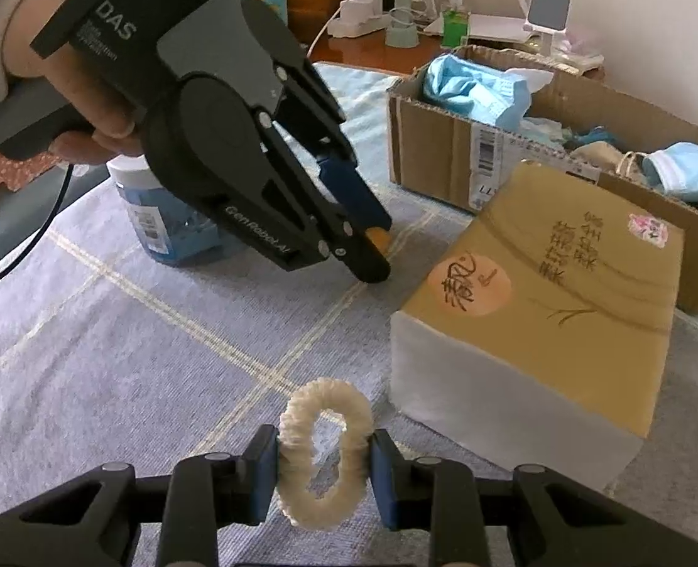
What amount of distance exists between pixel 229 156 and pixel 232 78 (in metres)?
0.034

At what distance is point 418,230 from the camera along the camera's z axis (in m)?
0.280

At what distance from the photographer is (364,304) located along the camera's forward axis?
23.7cm

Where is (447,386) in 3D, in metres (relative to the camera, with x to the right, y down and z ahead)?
(0.034, 0.035, 0.158)

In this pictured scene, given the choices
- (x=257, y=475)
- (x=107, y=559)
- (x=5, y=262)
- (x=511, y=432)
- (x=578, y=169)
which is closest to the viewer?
(x=107, y=559)

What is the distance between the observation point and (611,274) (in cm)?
16.0

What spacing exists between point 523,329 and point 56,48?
172 millimetres

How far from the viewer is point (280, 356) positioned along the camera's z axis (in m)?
0.216

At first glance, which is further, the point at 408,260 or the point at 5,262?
the point at 5,262

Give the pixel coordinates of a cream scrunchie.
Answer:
[325, 460]

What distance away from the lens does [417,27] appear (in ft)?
2.593

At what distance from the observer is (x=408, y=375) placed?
16.8cm

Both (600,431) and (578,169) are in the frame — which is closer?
(600,431)

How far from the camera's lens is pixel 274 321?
0.232m

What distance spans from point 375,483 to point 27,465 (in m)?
0.172

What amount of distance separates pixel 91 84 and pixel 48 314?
0.173 metres

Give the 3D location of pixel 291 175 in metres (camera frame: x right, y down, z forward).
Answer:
(-0.021, -0.041, 0.172)

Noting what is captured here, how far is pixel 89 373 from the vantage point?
21.3cm
